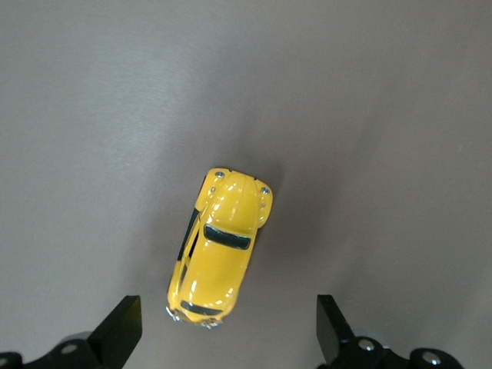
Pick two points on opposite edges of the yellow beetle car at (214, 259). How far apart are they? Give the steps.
True span: about 10.4 cm
Edges: (194, 323), (243, 174)
Span in the image = sqrt((243 - 194)^2 + (323 - 174)^2) = 157 px
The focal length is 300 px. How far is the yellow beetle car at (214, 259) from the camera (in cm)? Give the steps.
Depth = focal length * true span / span in the image = 300 * 10.4 / 157 = 19.9 cm
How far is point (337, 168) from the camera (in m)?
0.215
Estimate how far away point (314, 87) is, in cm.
20.2
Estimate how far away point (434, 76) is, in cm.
21.4
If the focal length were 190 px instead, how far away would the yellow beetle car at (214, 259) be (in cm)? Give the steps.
Depth = focal length * true span / span in the image = 190 * 10.4 / 157 = 12.6 cm
